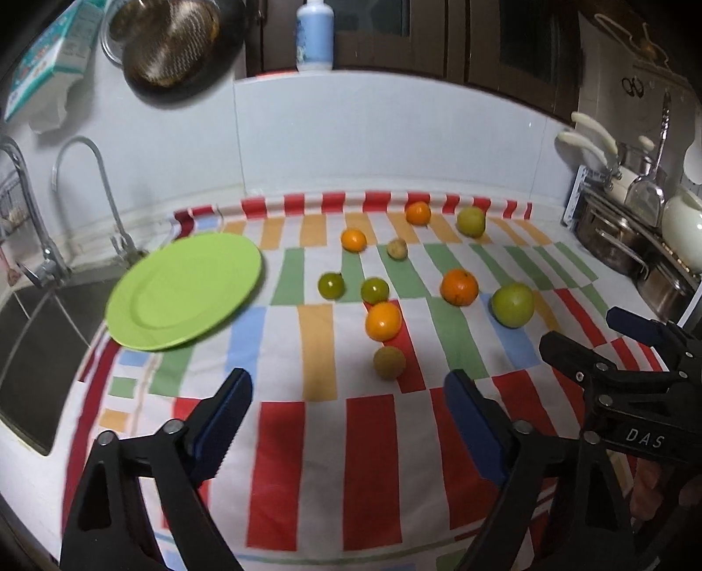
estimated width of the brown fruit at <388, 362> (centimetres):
2.7
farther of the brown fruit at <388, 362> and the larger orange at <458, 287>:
larger orange
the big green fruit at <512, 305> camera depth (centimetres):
23.4
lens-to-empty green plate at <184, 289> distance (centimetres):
29.2
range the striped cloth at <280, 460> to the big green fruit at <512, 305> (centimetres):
24.9
